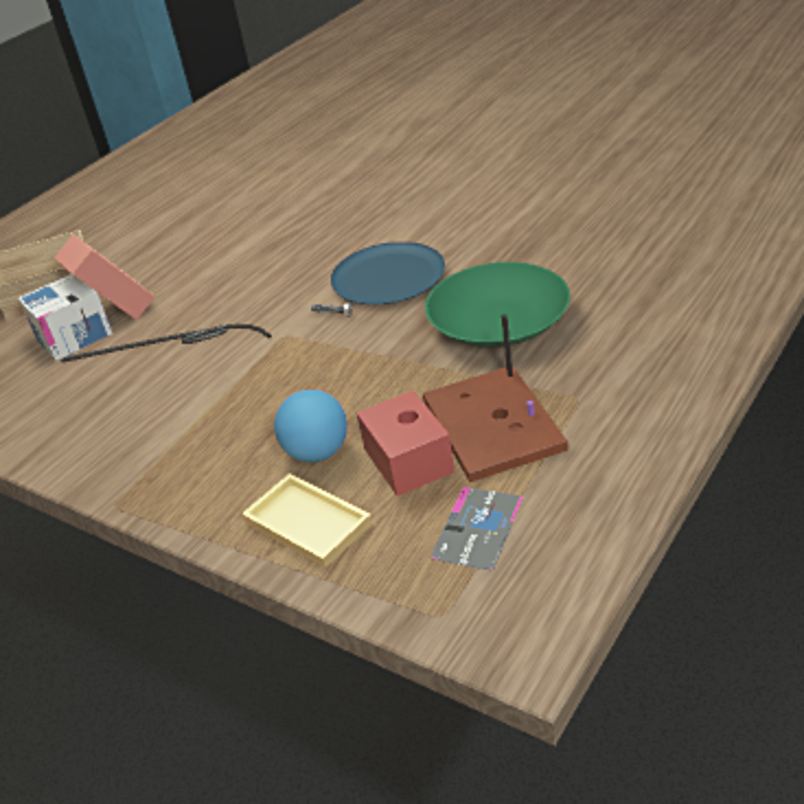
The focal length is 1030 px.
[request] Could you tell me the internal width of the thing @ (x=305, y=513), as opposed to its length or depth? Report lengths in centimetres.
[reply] Approx. 5.1 cm.
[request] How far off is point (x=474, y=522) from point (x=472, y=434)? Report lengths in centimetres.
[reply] Approx. 10.1 cm.
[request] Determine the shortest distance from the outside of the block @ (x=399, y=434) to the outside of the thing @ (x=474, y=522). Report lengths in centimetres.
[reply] Approx. 2.3 cm.
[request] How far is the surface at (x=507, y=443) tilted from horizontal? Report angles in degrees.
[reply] Approx. 1 deg.
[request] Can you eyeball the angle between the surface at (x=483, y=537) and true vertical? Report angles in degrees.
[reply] Approx. 90 deg.
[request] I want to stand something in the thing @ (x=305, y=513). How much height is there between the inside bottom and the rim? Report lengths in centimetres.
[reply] Approx. 0.8 cm.
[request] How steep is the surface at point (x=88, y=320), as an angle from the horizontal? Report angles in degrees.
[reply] Approx. 90 deg.
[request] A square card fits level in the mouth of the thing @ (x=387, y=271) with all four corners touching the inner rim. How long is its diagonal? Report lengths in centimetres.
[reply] Approx. 13.1 cm.
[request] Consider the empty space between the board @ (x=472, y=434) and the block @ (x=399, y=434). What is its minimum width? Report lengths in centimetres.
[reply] Approx. 0.7 cm.
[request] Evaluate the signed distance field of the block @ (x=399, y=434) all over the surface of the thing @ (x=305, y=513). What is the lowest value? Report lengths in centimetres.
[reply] Approx. 3.7 cm.
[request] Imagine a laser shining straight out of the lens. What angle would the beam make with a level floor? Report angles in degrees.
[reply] Approx. 38 deg.
